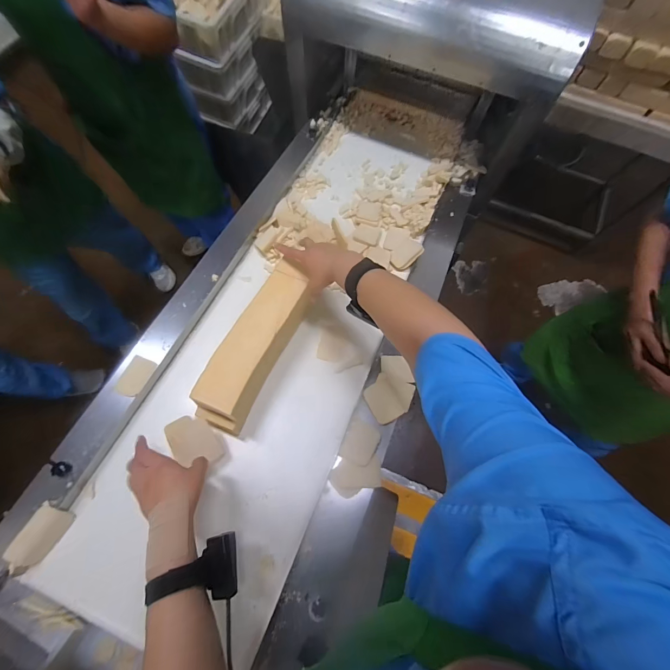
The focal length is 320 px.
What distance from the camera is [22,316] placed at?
1.33 metres

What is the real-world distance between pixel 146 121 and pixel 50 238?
50.2 centimetres

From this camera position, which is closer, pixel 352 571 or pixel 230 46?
pixel 352 571

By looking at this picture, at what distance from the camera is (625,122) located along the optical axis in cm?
122.7

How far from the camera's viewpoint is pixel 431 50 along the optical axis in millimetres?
728

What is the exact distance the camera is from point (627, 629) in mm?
144

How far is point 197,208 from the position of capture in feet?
4.09

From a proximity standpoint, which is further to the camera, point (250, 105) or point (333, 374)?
point (250, 105)

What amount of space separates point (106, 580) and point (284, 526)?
28.4cm

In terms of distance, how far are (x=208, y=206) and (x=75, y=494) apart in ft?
3.56

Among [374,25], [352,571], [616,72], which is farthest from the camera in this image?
[616,72]

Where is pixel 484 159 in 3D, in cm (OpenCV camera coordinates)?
(45.6, -53.5, 99.0)

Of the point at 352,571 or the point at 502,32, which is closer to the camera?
the point at 352,571

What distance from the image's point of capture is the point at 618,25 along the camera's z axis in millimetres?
1042

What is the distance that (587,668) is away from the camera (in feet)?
0.46

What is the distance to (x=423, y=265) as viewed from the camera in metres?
0.77

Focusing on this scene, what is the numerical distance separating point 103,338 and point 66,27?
3.416ft

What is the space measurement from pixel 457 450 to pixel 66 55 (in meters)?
1.21

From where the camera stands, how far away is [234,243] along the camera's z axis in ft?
2.55

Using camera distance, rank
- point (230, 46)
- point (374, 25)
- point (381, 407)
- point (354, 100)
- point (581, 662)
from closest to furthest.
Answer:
point (581, 662), point (381, 407), point (374, 25), point (354, 100), point (230, 46)

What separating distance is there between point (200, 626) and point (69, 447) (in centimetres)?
38.4

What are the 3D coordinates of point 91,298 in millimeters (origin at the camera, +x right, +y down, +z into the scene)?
(-991, -149, 1319)

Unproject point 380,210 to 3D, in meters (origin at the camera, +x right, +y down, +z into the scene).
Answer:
(0.117, -0.321, 0.836)
